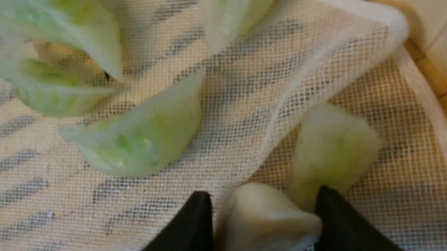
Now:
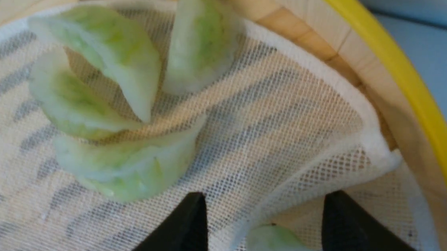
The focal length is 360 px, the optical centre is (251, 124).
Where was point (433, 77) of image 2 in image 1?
out of view
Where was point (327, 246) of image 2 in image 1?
on the gripper
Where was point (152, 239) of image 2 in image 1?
on the gripper
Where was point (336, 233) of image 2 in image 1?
on the gripper
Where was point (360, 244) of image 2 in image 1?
on the gripper
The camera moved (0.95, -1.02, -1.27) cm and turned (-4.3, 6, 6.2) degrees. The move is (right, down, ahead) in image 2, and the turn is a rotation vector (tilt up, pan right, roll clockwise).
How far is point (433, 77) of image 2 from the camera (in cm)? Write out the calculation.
Same point in image 1: out of view, so can't triangulate
Depth ≈ 16.0 cm
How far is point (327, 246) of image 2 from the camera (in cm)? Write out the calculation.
Same point in image 1: it moves with the camera, so can't triangulate
Depth ≈ 11.1 cm
